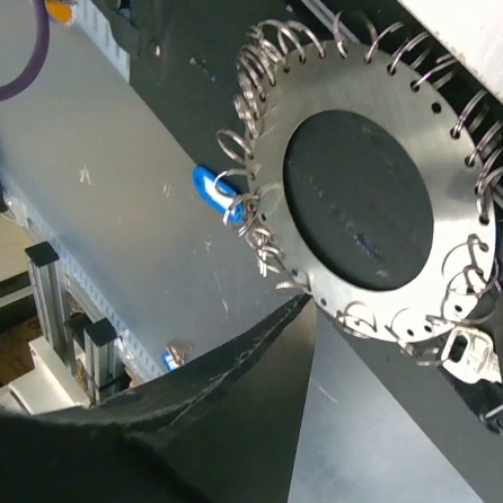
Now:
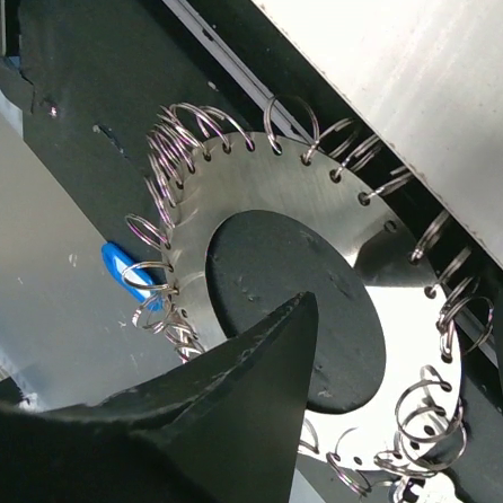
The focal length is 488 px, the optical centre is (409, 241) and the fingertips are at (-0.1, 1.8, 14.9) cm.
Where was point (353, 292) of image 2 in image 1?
[406, 176]
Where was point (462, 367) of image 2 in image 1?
[497, 230]
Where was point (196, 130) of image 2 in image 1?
[278, 45]
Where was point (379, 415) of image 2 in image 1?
[428, 285]
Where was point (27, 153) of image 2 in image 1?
[132, 96]
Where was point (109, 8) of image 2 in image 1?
out of view
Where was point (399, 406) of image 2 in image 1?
[445, 268]
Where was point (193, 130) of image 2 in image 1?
[276, 44]
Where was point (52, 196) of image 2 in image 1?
[151, 132]
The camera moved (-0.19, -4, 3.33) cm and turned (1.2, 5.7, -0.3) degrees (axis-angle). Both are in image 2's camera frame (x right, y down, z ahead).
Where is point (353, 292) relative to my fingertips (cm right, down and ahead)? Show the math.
In image 1: (406, 176)
Lens distortion: small
Corrected for the turn = (406, 176) rotated by (-1.2, -5.7, 0.3) degrees = (358, 186)
Shift in y = 186 - 292 = -106 px
Pixels from centre = 186 - 241 = -55 px
Depth = (focal length * move down - pixels from centre * move ahead) / shift = (488 * (-4) - (-55) * 3.33) / (-106) = (-1952 - (-183.15)) / (-106) = -1768.85 / (-106) = 16.7 cm
Right of the camera = (x - centre x) * depth / focal length = (353 - 409) * 16.7 / 488 = -1.9 cm
Down from the camera = (y - centre y) * depth / focal length = (292 - 241) * 16.7 / 488 = 1.7 cm
From the fingertips = (right, down, depth) - fingertips = (-1.9, 1.7, 16.7) - (-0.1, 1.8, 14.9) = (-1.8, -0.1, 1.8) cm
Would the fingertips close on that exact spot? maybe
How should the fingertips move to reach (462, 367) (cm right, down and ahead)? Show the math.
In image 1: (497, 230)
Lens distortion: small
Corrected for the turn = (497, 230) rotated by (-1.2, -5.7, 0.3) degrees = (448, 241)
Shift in y = 241 - 367 = -126 px
Pixels from centre = 241 - 241 = 0 px
Depth = (focal length * move down - pixels from centre * move ahead) / shift = (488 * (-4) - 0 * 3.33) / (-126) = (-1952 - 0) / (-126) = -1952 / (-126) = 15.5 cm
Right of the camera = (x - centre x) * depth / focal length = (462 - 409) * 15.5 / 488 = 1.7 cm
Down from the camera = (y - centre y) * depth / focal length = (367 - 241) * 15.5 / 488 = 4.0 cm
From the fingertips = (right, down, depth) - fingertips = (1.7, 4.0, 15.5) - (-0.1, 1.8, 14.9) = (1.8, 2.2, 0.6) cm
Would the fingertips close on that exact spot? no
